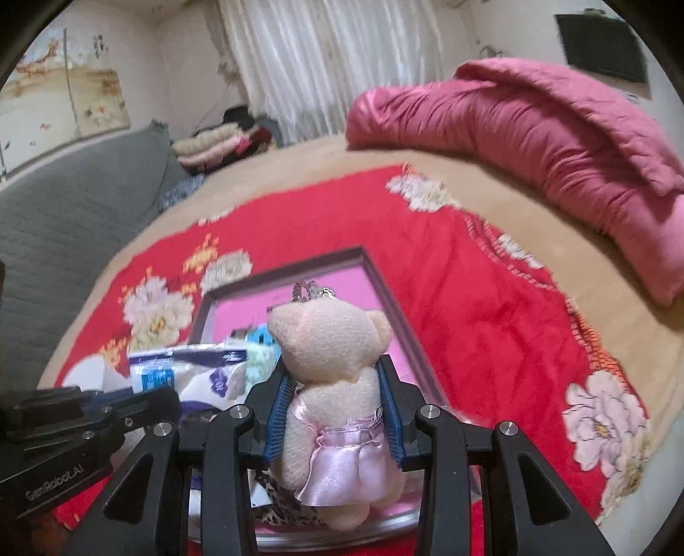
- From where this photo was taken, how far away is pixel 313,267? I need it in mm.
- About 347 mm.
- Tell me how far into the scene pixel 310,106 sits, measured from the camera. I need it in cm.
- Roughly 222 cm from the viewpoint.
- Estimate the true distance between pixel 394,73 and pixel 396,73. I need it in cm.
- Roughly 2 cm in a straight line.
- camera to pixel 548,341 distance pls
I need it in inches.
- Its depth is about 8 in.
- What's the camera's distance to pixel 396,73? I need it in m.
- 2.06 m.
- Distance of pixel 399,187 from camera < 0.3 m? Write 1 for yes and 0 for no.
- 0
